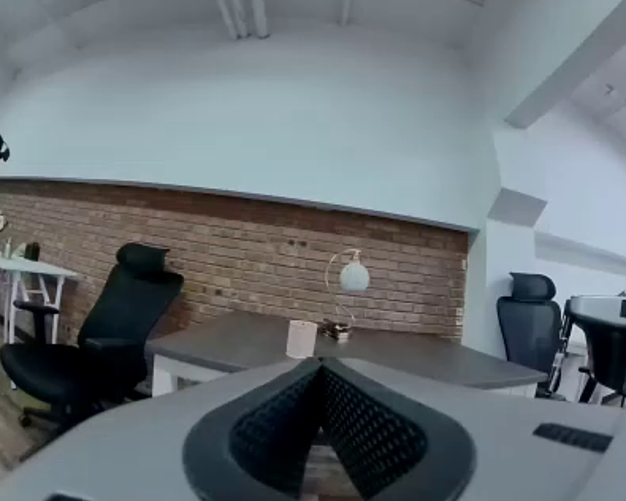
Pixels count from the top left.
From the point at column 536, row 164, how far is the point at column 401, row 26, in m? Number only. 1.60
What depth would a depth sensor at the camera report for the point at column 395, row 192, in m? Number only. 1.34
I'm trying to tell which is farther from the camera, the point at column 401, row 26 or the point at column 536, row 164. point at column 401, row 26
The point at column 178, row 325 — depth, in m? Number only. 1.33
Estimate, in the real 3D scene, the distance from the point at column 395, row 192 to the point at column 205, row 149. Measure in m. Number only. 1.20
